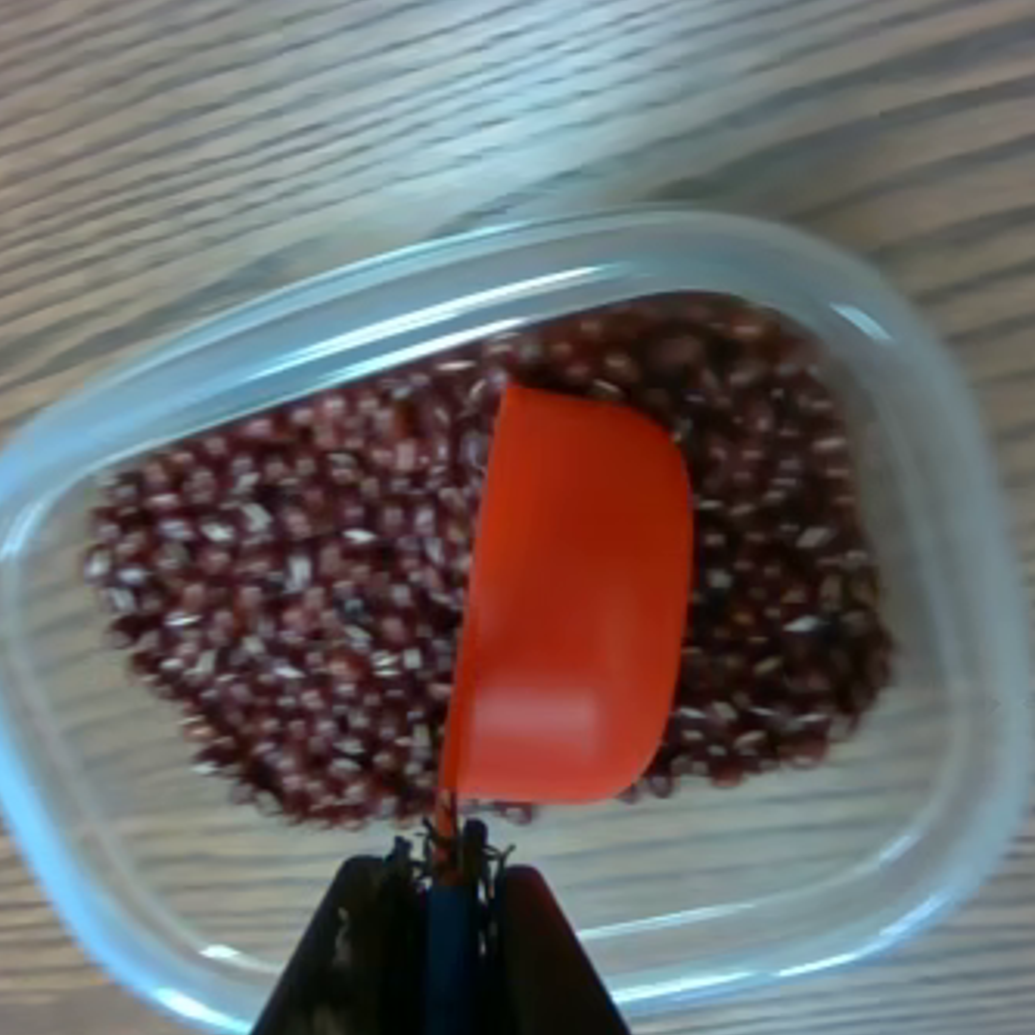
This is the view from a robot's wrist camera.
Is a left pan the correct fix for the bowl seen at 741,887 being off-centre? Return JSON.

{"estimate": "no"}

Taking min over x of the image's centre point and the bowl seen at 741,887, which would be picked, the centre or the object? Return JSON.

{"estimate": "the centre"}

